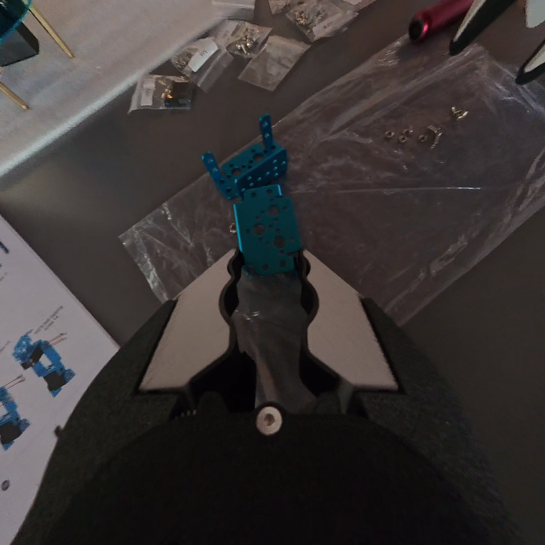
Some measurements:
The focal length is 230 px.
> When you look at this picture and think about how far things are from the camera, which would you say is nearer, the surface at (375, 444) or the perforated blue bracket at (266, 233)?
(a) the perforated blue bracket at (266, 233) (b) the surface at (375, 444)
b
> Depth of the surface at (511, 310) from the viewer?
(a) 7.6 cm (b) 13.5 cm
b
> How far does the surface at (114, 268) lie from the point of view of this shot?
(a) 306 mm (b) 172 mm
b
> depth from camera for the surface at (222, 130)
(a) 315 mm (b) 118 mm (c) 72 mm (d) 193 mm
d
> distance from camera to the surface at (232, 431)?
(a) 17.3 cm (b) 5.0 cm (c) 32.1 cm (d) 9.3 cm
b
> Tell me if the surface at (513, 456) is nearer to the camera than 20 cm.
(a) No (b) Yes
b
